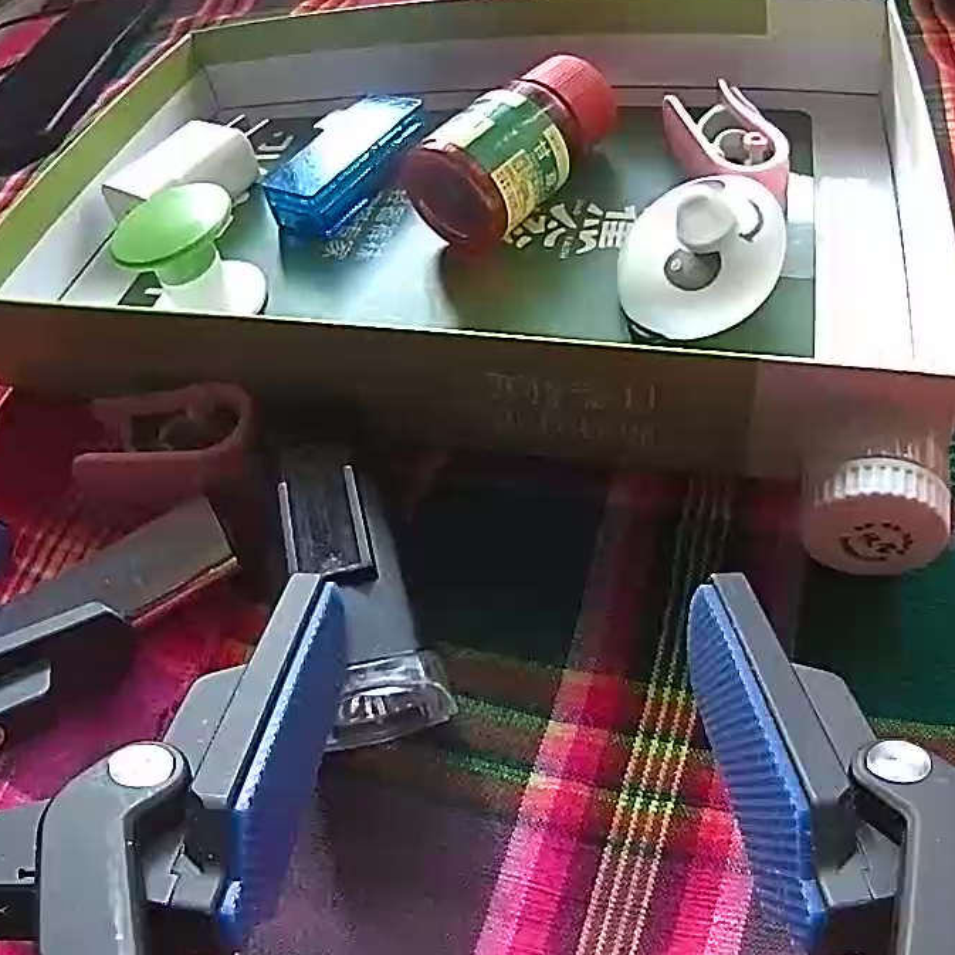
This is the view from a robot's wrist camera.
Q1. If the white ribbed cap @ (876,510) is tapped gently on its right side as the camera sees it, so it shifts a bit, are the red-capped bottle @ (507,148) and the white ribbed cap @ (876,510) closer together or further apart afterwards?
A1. closer together

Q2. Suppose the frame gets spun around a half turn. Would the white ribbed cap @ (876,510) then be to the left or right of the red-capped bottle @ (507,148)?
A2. left

